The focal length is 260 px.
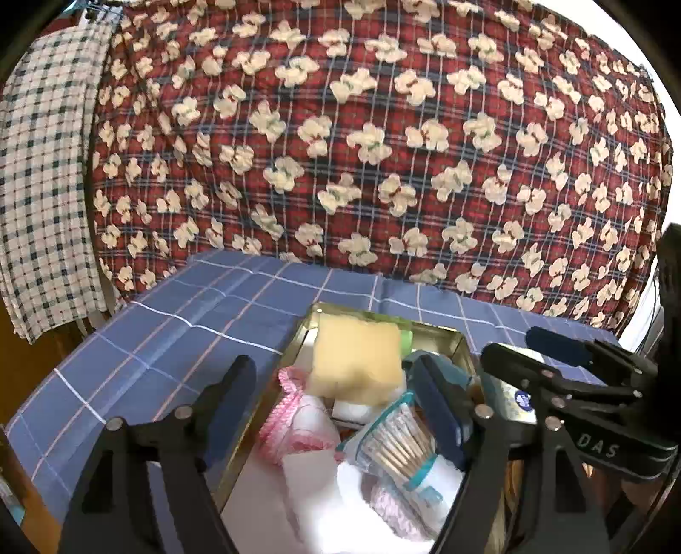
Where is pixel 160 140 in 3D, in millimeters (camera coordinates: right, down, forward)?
(-420, -366, 449)

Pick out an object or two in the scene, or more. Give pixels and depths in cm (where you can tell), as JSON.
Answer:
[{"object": "blue checked bed cover", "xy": [170, 324], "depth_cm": 30.5}, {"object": "red bear-print blanket", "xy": [375, 141], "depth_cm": 37.7}, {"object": "yellow sponge", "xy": [356, 362], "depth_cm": 17.1}, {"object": "checked cloth", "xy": [41, 179]}, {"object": "gold tin tray", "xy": [298, 337], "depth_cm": 27.6}]

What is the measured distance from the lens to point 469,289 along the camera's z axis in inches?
19.84

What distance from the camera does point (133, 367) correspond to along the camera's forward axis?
0.225 m

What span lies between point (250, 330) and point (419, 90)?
1.517ft

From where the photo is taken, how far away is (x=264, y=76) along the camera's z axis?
0.339 metres

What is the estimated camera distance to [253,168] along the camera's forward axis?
17.06 inches

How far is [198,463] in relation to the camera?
2.11 inches

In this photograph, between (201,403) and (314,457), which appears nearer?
(201,403)

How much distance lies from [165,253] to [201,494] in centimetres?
69.8

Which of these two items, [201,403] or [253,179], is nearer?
[201,403]

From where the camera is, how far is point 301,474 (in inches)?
5.36

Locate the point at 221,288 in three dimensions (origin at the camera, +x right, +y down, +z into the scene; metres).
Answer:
(-0.186, -0.005, 0.404)

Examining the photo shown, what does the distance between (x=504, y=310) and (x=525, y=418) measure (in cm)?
35.6

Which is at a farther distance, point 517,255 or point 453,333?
point 517,255

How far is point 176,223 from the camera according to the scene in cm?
55.0

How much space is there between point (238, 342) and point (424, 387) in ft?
0.855

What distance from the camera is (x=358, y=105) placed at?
13.85 inches
